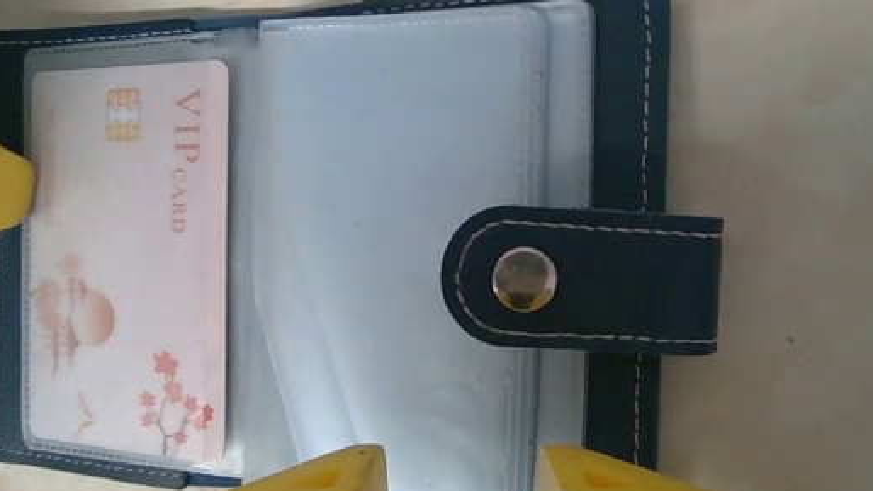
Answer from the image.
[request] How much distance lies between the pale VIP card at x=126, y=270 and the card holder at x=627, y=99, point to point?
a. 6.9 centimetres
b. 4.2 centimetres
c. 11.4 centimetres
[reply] c
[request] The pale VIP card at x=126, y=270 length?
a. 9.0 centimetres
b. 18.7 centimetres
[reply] a
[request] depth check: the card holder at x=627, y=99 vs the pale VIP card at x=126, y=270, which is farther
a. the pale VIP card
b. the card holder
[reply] a
